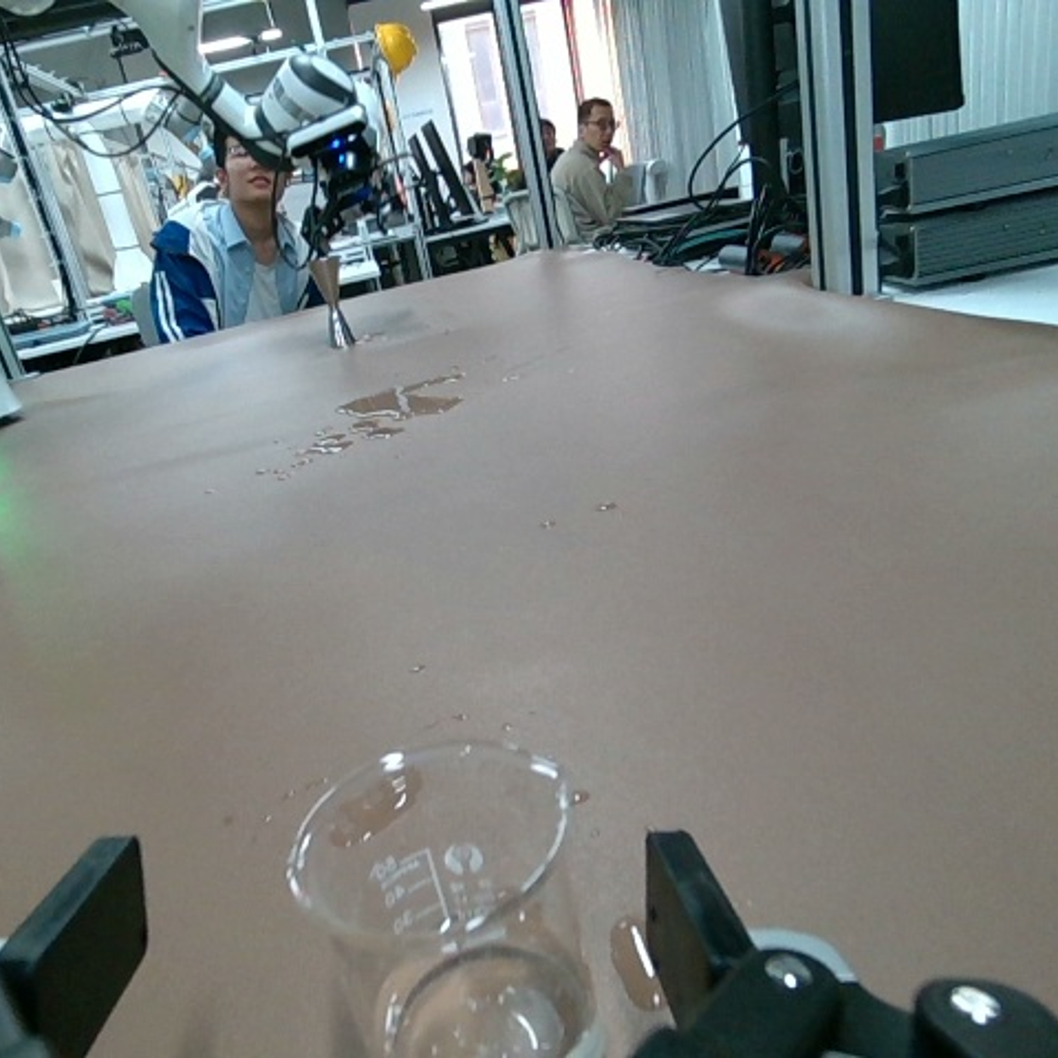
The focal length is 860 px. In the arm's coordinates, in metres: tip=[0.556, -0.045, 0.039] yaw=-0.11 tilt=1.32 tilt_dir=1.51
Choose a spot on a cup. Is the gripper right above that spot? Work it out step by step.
Cup: at (428, 858)
Spot straight below the gripper: (446, 1007)
Gap right in the picture ≈ -0.006 m
Gap up in the picture ≈ 0.051 m
Picture right, in the arm's axes = (cos(yaw), sin(yaw)) = (cos(-0.11), sin(-0.11)) = (0.994, -0.110)
Picture up, in the arm's axes = (-sin(yaw), cos(yaw)) = (0.110, 0.994)
Move = gap right × picture right + gap up × picture up = -0.006 × (0.994, -0.110) + 0.051 × (0.110, 0.994) = (0.000, 0.051) m
New position = tip + move = (0.556, -0.045) + (0.000, 0.051) = (0.556, 0.006) m
Distance to move = √(0.000² + 0.051²) = 0.051 m
Lined up (within 0.02 m)? 0.051 ≥ 0.02, so no
